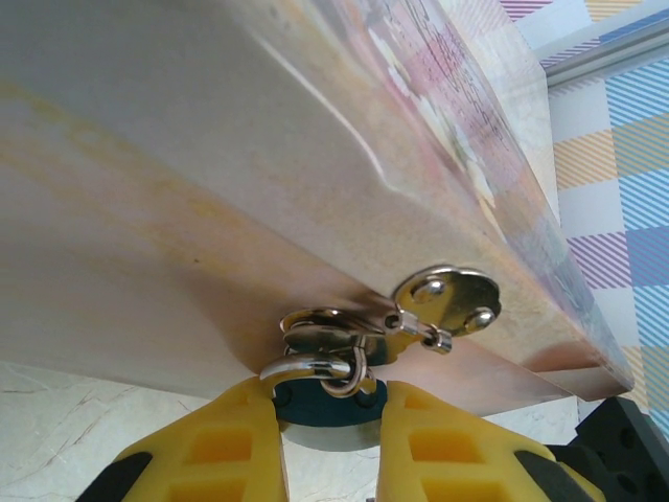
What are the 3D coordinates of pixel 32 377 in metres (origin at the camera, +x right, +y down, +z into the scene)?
(-0.093, 0.039, 0.127)

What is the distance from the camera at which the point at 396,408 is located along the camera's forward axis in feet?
0.25

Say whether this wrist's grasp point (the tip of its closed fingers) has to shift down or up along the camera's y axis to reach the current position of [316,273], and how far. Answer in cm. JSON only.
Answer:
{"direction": "up", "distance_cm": 3.2}

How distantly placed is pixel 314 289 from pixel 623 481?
132 mm

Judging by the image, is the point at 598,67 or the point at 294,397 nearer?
the point at 294,397

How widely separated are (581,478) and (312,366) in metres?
0.10

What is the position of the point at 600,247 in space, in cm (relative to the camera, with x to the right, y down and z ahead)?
(44.3, -0.8, 66.2)

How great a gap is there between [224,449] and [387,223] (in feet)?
0.15

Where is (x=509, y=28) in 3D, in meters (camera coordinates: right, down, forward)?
(0.255, -0.315, 0.573)

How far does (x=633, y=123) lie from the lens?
658 millimetres

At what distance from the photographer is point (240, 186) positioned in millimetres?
50

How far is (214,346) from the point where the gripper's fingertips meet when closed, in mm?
30

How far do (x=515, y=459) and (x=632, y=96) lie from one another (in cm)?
81.8

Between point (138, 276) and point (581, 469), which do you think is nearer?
point (138, 276)

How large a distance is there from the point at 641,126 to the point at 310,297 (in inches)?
31.34

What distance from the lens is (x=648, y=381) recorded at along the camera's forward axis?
0.59m

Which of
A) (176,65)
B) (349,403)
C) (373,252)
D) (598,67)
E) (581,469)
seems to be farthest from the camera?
(598,67)

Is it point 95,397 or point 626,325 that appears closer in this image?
point 95,397

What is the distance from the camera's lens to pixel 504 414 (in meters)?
0.39

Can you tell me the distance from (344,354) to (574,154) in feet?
2.57

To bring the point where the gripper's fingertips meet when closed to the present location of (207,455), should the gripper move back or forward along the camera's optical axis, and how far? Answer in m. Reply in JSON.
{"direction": "back", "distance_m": 0.029}

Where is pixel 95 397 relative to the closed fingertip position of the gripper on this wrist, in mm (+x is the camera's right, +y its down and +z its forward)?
(-80, 15, 46)

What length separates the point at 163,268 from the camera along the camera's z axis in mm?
66

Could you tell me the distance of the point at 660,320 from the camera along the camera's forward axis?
1.952 ft

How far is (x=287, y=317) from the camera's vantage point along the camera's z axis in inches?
3.09

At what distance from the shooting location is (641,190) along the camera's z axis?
0.64m

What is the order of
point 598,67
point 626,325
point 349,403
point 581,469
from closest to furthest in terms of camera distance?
point 349,403, point 581,469, point 626,325, point 598,67
